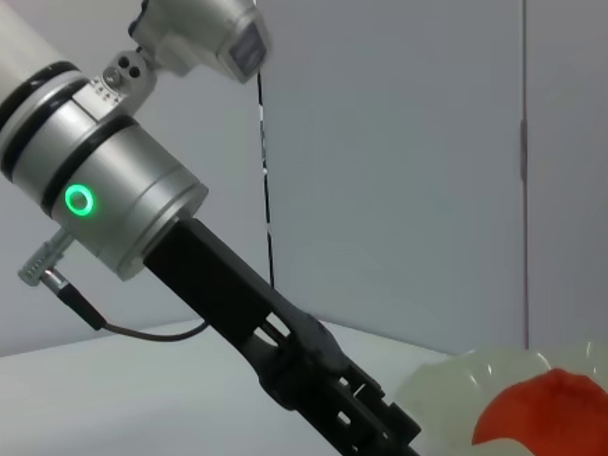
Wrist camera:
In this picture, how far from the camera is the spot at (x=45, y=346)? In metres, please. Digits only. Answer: 0.856
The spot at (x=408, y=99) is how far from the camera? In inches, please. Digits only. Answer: 30.6
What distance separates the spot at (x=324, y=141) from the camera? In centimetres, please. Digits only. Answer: 88.5
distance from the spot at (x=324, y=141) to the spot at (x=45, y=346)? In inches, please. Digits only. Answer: 14.1
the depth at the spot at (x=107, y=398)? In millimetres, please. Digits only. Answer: 692
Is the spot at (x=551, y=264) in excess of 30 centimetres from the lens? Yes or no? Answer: yes
